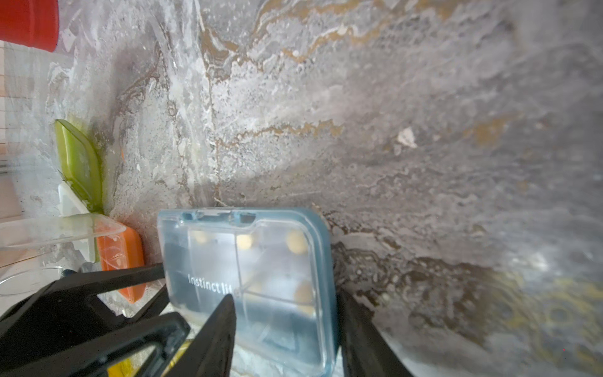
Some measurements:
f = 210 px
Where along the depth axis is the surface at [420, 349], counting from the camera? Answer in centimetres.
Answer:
Maybe 8.5 centimetres.
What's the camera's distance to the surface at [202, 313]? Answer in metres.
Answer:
Somewhere near 0.125 metres.
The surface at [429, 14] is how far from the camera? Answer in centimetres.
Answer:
I'd say 6.7 centimetres.
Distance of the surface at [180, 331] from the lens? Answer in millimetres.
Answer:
It's 118 millimetres away.
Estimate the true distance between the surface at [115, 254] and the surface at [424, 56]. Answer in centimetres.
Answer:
Approximately 26.6 centimetres.
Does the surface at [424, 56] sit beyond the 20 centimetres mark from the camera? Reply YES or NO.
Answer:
NO
